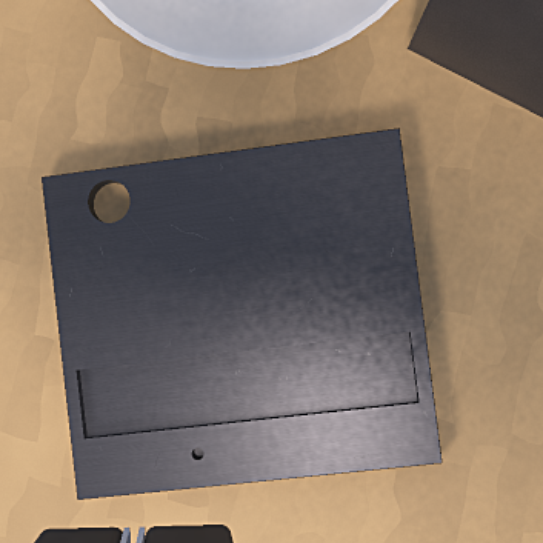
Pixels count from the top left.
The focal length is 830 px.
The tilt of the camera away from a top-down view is 3 degrees.
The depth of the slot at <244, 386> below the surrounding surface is 6 mm.
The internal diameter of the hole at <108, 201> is 21 mm.
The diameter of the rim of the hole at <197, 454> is 6 mm.
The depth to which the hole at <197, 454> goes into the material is 10 mm.
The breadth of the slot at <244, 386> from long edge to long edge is 33 mm.
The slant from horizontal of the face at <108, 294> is 0 degrees.
